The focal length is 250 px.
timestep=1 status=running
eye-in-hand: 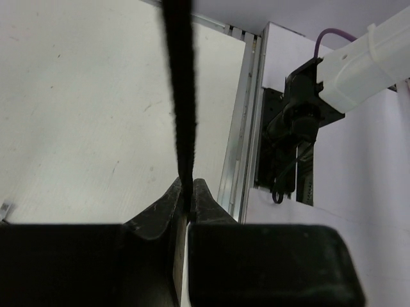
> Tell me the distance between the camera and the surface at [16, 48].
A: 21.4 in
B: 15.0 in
B
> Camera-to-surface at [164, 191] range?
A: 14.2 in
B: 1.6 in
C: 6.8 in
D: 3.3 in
A
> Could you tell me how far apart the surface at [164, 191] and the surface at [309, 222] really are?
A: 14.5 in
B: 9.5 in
B
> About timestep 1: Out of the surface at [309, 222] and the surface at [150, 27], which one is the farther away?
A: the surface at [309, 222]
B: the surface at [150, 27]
B
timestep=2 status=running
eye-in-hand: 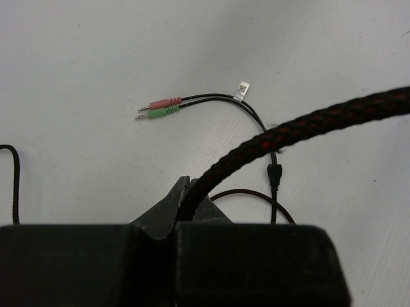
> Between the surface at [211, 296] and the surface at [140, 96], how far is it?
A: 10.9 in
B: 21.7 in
A
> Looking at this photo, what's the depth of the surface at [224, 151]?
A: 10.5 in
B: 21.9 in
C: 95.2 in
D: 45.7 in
A
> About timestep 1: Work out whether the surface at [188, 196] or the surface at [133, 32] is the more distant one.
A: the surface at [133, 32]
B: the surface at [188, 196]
A
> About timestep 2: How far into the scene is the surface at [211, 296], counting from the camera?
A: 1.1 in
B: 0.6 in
A
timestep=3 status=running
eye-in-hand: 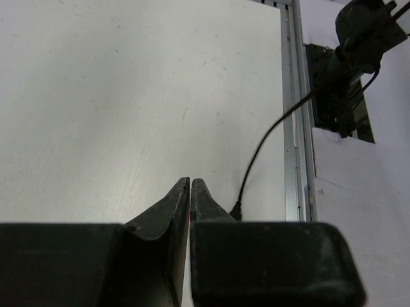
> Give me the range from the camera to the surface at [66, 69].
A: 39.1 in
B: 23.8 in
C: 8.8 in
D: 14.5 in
D
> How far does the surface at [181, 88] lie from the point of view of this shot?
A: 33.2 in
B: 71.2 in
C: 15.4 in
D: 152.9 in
C
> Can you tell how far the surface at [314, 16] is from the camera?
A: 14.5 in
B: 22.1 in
B
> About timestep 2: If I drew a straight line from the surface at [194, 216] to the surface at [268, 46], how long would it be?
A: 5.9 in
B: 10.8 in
B
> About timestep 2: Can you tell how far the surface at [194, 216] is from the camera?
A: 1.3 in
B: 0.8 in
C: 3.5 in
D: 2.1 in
C
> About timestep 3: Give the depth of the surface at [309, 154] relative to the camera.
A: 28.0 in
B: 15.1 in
B
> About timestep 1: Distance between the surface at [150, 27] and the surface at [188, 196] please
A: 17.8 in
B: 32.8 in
A
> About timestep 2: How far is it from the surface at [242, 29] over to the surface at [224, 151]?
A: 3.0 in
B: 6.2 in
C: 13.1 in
B
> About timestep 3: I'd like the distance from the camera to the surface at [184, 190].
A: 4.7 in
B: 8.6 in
A
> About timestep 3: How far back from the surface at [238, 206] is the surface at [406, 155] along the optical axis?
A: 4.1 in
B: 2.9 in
A
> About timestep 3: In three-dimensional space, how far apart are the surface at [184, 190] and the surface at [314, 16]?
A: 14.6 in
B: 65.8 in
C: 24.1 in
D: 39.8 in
C
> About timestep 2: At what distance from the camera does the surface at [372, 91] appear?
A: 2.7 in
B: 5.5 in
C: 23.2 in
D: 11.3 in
D
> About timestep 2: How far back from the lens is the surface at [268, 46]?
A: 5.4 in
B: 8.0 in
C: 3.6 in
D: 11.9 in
D
